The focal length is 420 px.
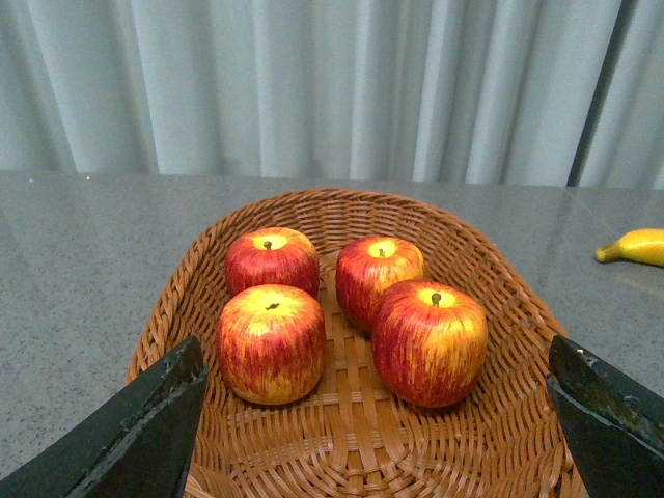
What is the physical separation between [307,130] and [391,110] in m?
0.131

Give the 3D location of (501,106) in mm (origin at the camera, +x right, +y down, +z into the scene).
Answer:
(246, -216, 597)

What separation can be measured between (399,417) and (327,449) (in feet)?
0.161

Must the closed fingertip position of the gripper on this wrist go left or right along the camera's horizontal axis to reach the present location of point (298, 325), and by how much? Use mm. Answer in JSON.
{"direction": "left", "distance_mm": 28}

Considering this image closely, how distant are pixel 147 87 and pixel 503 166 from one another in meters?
0.557

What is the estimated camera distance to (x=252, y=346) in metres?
0.227

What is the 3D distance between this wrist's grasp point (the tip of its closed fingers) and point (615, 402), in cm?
5.1

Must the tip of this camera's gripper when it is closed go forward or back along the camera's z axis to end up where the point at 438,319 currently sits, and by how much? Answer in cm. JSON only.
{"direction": "forward", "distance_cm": 12.5}

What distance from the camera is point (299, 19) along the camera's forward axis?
1.829 ft

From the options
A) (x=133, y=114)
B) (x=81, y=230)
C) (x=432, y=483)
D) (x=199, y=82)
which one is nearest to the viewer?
(x=432, y=483)

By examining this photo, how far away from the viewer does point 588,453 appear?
0.082 meters

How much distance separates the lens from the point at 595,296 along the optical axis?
38.8 centimetres

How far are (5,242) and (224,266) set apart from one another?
1.069ft

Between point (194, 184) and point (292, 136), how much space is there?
0.536ft

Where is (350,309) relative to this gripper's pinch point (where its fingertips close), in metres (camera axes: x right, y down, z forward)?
(0.004, 0.018, 0.200)

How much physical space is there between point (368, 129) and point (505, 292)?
1.315ft

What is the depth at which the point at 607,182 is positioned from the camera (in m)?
0.661

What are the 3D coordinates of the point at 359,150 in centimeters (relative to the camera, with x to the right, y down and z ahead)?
(4.2, -16.0, 63.6)

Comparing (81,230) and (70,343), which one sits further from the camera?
(81,230)

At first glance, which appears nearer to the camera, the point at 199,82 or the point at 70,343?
the point at 70,343

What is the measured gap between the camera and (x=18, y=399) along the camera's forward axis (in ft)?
0.895

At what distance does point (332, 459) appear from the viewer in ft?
0.744

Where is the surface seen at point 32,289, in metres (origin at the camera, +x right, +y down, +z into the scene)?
(-0.278, 0.032, 0.381)

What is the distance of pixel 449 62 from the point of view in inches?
22.63

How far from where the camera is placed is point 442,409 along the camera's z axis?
0.838 ft

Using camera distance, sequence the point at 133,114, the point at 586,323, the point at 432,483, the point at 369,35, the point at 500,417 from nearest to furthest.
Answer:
the point at 432,483
the point at 500,417
the point at 586,323
the point at 369,35
the point at 133,114

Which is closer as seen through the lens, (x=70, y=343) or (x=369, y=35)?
(x=70, y=343)
